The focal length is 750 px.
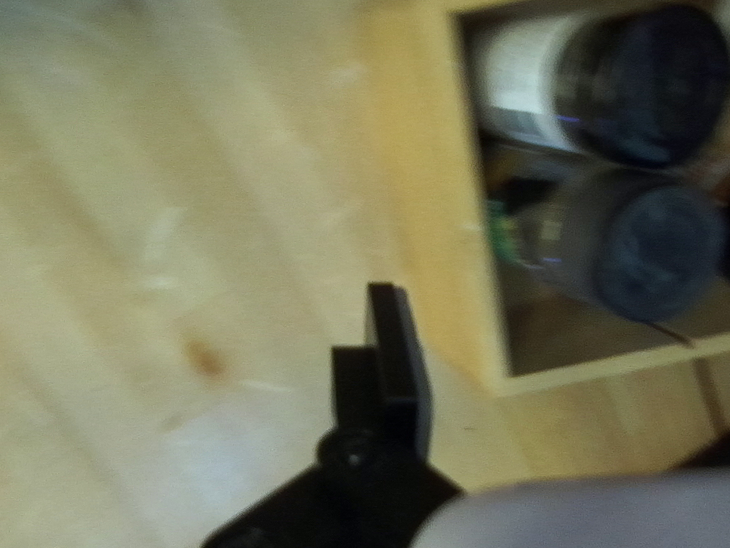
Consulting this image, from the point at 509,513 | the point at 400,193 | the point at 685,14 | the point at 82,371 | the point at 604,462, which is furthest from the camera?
the point at 604,462

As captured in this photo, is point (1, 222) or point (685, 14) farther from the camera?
point (1, 222)

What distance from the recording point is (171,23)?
0.895 ft

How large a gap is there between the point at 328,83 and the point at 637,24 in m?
0.125

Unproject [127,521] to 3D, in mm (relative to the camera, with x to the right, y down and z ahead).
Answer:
(-105, 109, 321)

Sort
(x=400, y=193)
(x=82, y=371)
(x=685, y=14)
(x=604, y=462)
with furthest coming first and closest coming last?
1. (x=604, y=462)
2. (x=400, y=193)
3. (x=82, y=371)
4. (x=685, y=14)

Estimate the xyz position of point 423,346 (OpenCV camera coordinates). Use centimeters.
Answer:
(2.7, 3.4, 34.9)

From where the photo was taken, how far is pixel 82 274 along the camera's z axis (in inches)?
11.24

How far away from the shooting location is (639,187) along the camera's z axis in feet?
0.725

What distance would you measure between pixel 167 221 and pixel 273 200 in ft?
0.141

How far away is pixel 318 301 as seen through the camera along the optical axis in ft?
1.061

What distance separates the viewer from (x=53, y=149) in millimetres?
270

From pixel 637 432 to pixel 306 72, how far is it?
0.258 metres

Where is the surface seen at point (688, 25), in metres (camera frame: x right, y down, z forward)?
(0.086, -0.067, 0.212)

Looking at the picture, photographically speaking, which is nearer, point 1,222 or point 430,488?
point 430,488

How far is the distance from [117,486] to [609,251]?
223 millimetres

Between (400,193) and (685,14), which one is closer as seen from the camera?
(685,14)

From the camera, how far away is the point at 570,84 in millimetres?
223

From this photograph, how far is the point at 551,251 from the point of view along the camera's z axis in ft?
0.783

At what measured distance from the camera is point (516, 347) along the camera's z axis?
1.015 feet

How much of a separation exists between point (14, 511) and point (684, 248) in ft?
0.892

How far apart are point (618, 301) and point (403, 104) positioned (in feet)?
0.359

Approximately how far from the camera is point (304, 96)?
29.7 centimetres
